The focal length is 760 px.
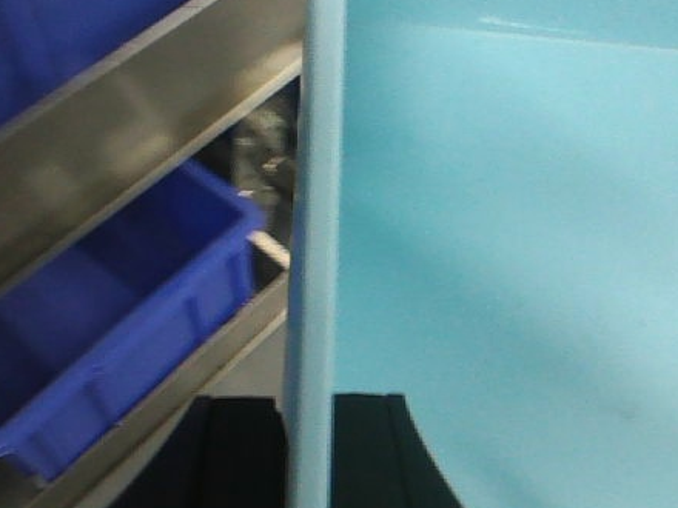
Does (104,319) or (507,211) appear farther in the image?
(104,319)

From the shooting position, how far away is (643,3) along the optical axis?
0.724 feet

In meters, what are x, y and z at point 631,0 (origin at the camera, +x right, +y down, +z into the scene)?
(0.082, -0.072, 0.220)

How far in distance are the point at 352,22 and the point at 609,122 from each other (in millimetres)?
78

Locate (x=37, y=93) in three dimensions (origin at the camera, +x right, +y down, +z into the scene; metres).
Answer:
(-0.158, -0.085, 0.388)

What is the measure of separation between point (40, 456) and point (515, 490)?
2.136 ft

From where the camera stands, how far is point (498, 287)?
0.208 meters

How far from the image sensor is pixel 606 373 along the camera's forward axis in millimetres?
202

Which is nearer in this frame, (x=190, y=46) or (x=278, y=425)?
(x=278, y=425)

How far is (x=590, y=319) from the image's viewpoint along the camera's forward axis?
20.5 centimetres

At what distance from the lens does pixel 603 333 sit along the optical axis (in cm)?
20.5

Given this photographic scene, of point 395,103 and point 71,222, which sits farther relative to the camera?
point 71,222

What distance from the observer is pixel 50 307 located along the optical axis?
2.895 ft

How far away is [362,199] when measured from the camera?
21.7cm

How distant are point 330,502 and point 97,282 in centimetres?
87.7

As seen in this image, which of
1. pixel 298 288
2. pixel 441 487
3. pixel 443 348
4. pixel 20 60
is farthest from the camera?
pixel 20 60

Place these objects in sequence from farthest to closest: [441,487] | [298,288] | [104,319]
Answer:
[104,319]
[298,288]
[441,487]

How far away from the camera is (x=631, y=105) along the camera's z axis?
0.221 meters

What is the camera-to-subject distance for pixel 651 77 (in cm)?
22.5

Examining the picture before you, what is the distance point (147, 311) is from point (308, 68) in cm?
67.2

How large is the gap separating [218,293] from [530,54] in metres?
0.660

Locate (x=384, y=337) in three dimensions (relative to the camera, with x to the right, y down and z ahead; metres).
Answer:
(0.012, 0.022, 0.204)

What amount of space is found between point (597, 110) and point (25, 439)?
2.018 ft
